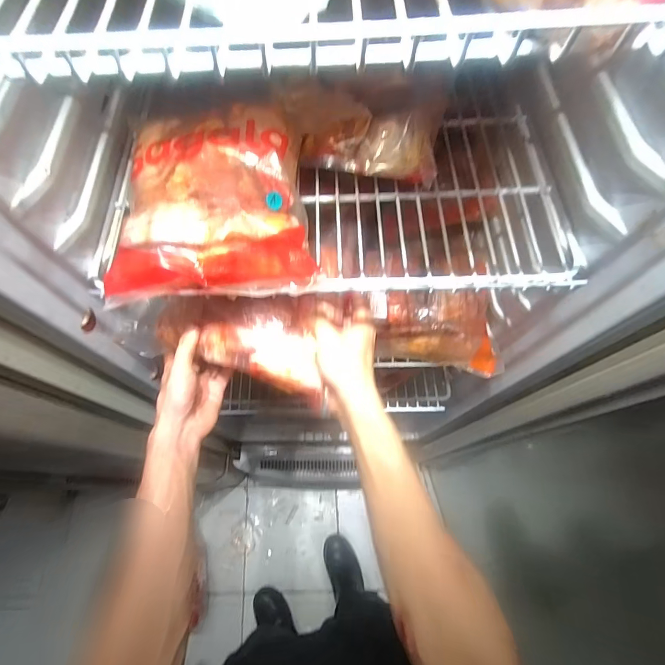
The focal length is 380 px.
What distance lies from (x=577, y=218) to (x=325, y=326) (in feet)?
0.824

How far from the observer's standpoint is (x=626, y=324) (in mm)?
345

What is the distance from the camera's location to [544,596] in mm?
1258

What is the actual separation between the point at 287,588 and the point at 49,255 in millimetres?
1235

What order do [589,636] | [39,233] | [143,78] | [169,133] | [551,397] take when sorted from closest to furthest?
1. [143,78]
2. [39,233]
3. [169,133]
4. [551,397]
5. [589,636]

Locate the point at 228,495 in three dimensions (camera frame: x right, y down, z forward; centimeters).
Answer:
(-35.7, 55.0, 129.7)

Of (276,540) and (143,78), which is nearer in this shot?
(143,78)

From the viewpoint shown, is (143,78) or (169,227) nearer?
(143,78)

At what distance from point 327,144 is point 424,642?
41.6 centimetres

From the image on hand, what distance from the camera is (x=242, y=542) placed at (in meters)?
1.244

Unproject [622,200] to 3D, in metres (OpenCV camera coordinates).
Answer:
(0.230, -0.106, 0.323)

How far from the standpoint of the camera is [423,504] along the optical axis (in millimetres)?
334

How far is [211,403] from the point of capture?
1.327 feet

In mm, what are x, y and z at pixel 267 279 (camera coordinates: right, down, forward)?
(-54, -44, 307)

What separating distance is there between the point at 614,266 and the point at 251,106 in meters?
0.339

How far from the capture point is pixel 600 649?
3.738 feet

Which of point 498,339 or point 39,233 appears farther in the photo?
point 498,339

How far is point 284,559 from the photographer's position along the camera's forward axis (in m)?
1.232

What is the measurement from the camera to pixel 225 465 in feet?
3.422

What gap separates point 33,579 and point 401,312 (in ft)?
5.567

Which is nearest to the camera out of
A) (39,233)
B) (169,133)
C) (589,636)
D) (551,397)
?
(39,233)

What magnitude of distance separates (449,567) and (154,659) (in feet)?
0.782

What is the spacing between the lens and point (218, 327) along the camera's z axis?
0.380 meters
